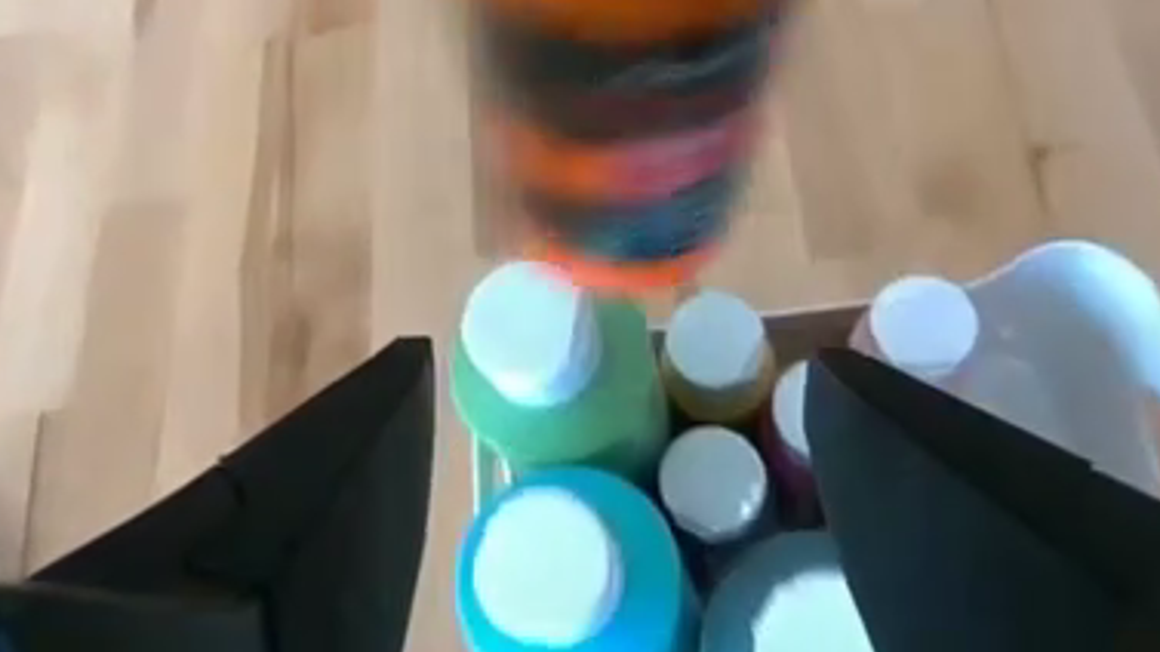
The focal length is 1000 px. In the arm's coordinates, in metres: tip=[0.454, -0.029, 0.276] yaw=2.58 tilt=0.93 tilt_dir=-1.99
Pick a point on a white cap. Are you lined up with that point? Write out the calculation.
White cap: at (546, 570)
Spot straight below the gripper: (692, 601)
Error right in the image ≈ -0.025 m
Error up in the image ≈ 0.001 m
Image right, in the arm's axes = (cos(yaw), sin(yaw)) = (cos(2.58), sin(2.58)) = (-0.846, 0.533)
Image up, in the arm's axes = (-sin(yaw), cos(yaw)) = (-0.533, -0.846)
Move = error right × image right + error up × image up = -0.025 × (-0.846, 0.533) + 0.001 × (-0.533, -0.846) = (0.021, -0.014) m
Goal = tip + move = (0.454, -0.029) + (0.021, -0.014) = (0.475, -0.043) m
Distance to move = √(0.021² + (-0.014)²) = 0.025 m
Lined up (within 0.02 m)? 0.025 ≥ 0.02, so no
